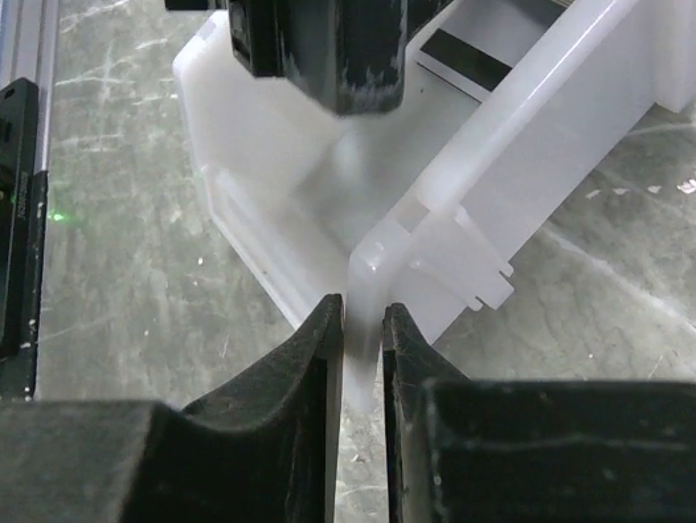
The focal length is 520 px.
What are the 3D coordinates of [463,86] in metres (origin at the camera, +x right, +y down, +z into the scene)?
(0.046, -0.070, 0.203)

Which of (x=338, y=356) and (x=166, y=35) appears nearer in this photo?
(x=338, y=356)

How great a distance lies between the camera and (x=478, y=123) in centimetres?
11.8

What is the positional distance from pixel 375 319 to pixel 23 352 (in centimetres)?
25.8

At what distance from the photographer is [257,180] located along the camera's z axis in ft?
0.74

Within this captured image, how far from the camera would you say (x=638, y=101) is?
0.17 m

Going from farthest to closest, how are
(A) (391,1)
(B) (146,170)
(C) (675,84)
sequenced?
(B) (146,170) → (C) (675,84) → (A) (391,1)

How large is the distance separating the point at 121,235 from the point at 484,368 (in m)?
0.21

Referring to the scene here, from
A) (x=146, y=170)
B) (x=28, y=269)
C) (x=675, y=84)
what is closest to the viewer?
(x=675, y=84)

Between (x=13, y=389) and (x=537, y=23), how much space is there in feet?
1.05

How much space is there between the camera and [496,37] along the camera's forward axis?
0.20 m

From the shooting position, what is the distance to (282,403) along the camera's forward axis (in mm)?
77

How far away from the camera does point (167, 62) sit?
320 mm

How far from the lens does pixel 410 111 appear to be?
214 mm

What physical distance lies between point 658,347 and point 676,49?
91 millimetres

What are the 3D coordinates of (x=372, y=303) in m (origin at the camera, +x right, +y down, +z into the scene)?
(0.006, 0.010, 0.129)

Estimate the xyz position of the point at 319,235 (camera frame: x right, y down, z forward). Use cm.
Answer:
(-1.2, -1.1, 21.9)

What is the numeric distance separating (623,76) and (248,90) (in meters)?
0.14

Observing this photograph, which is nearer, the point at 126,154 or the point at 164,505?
the point at 164,505

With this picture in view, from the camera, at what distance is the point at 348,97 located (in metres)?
0.07

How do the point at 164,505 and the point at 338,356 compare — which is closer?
the point at 164,505

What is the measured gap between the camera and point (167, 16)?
334 millimetres
